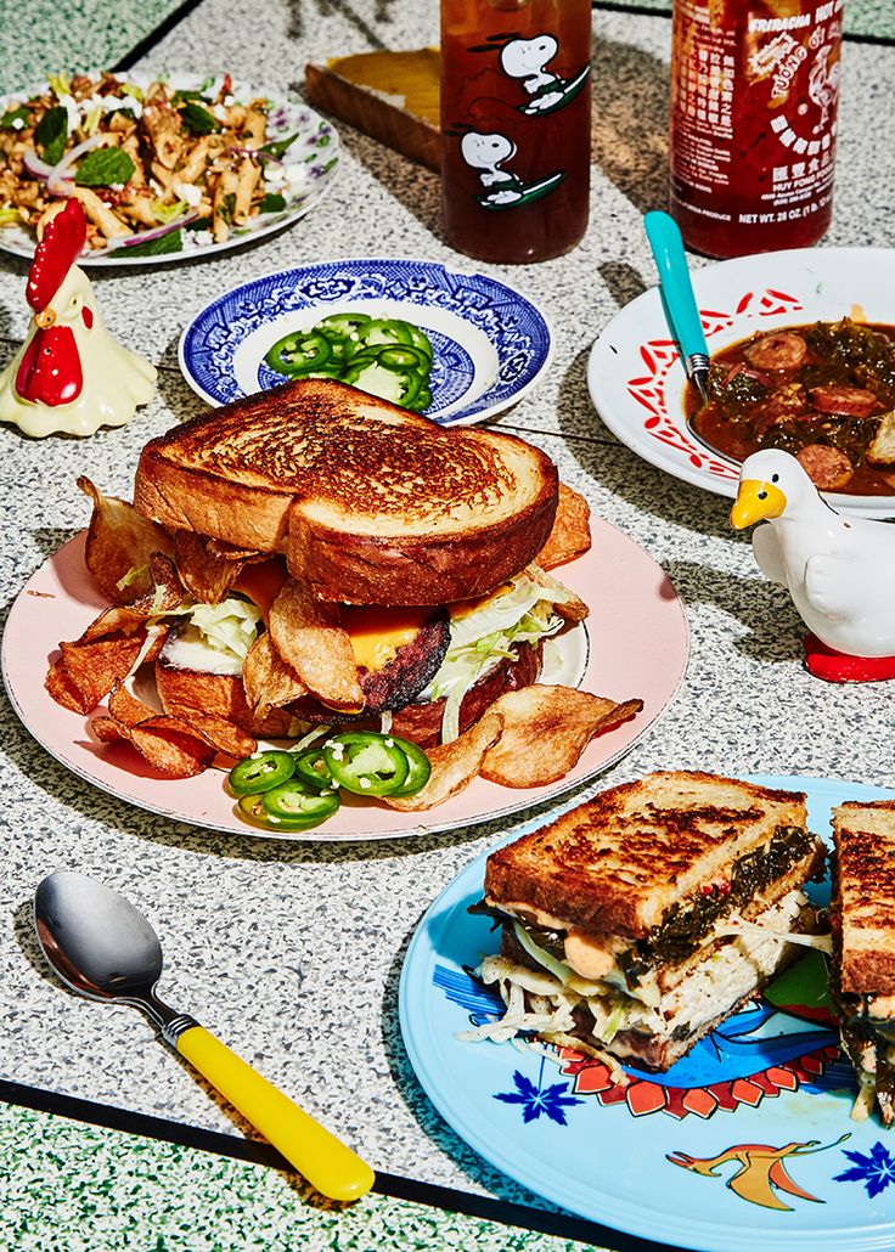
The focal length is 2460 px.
Prompt: Work out how far the sandwich with greens filling at pixel [648, 914] is from the camera's viewpoint. (in inches)
Response: 26.3

Prompt: Work out how far the spoon with yellow handle at pixel [131, 977] is from the camera's viewpoint. (in inches)
Response: 29.0

Prompt: Work out how far the blue and white floral plate at pixel [393, 288] is from the camera's viewpoint. (in inches)
Response: 43.0

